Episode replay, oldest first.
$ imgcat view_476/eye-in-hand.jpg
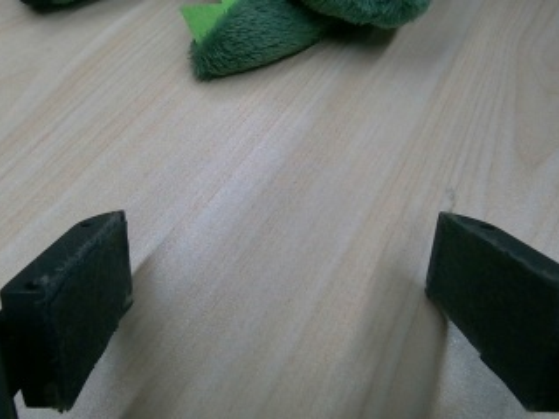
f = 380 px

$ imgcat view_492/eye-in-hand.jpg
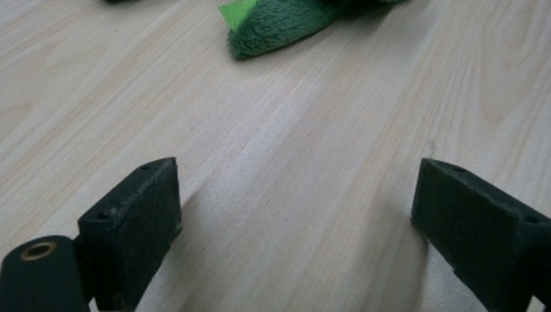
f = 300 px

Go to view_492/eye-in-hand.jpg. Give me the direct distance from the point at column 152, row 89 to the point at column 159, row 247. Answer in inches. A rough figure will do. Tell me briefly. The distance is about 3 in.
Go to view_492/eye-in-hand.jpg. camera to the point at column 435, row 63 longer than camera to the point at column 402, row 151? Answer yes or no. yes
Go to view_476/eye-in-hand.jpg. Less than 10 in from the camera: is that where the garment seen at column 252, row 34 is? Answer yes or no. yes
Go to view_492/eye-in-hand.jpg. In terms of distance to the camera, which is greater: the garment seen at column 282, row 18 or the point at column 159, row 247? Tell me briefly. I think the garment seen at column 282, row 18.
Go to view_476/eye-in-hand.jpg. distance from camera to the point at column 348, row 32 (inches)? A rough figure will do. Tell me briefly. Estimated at 6 in.
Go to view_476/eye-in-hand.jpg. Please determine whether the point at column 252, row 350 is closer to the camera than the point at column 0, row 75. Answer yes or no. yes
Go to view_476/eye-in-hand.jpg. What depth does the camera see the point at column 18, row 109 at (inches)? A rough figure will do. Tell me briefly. Depth: 5 in.
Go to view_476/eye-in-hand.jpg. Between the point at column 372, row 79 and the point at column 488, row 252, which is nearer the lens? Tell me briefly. Closer: the point at column 488, row 252
